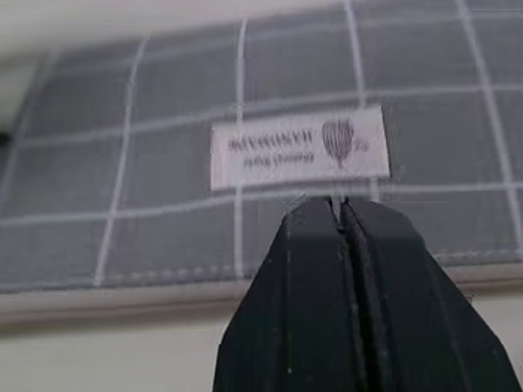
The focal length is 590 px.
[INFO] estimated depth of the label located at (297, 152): 18 centimetres.
